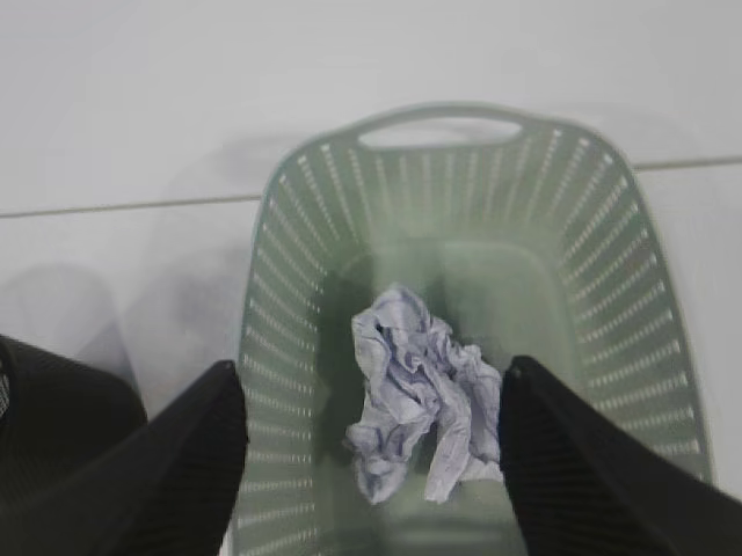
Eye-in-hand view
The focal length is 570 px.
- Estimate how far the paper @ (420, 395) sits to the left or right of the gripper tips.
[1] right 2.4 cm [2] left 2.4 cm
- 1
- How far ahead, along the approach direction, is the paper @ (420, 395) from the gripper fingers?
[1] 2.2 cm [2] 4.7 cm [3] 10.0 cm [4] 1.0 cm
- 3
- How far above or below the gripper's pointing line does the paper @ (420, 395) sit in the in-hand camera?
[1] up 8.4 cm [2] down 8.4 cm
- 2
